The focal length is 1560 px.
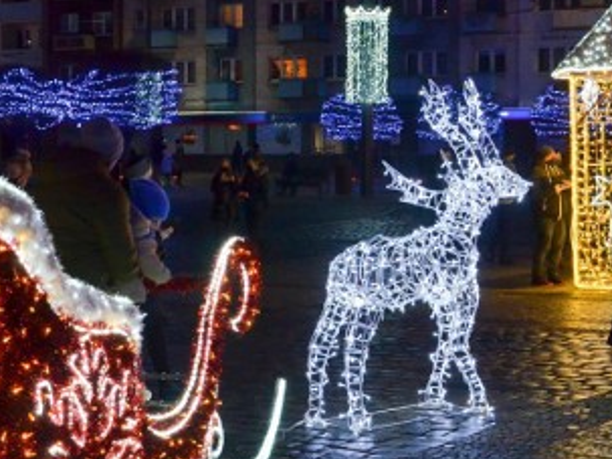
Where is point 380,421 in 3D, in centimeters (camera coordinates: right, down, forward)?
(48, 122, 999)

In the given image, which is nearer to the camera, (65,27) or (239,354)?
(239,354)

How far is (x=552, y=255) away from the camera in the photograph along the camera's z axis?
1946cm

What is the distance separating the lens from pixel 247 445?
9.20 meters

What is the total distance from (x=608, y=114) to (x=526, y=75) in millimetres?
44759

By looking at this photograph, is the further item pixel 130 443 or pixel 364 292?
pixel 364 292

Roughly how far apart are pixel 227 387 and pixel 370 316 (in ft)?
6.86

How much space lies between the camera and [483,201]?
33.3 ft

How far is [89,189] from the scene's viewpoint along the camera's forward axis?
23.2 feet

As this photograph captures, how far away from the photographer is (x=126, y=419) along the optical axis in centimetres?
656

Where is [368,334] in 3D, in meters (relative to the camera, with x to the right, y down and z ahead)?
(0.40, 0.67, 9.94)

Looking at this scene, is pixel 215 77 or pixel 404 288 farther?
pixel 215 77

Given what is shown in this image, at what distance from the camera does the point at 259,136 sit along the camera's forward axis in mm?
72834

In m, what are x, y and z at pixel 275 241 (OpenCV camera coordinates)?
(-0.55, 0.22, 28.52)

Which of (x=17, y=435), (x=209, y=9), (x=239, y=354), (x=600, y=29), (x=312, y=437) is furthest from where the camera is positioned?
(x=209, y=9)

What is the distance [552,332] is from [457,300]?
15.7 ft

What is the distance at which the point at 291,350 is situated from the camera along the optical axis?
44.5ft

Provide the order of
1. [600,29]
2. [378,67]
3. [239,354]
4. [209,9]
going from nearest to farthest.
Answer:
[239,354] < [600,29] < [378,67] < [209,9]

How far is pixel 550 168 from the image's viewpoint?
19.4 m

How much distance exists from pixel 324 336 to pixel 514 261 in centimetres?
1453

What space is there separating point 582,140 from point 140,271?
11398 mm

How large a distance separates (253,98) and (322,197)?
2779 cm

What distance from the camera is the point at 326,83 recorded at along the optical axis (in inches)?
2740
